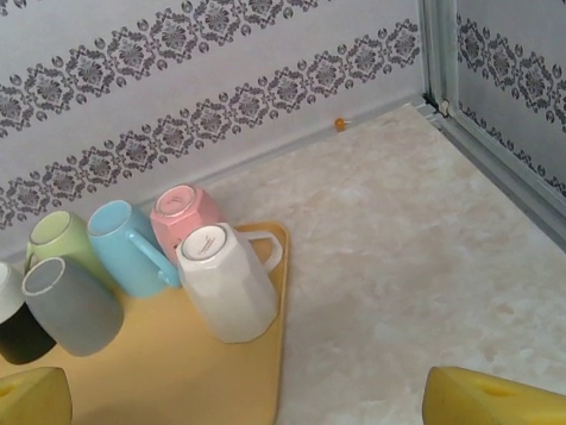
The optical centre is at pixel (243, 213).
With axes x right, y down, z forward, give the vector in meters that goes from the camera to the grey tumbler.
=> (-0.181, 0.098, 0.493)
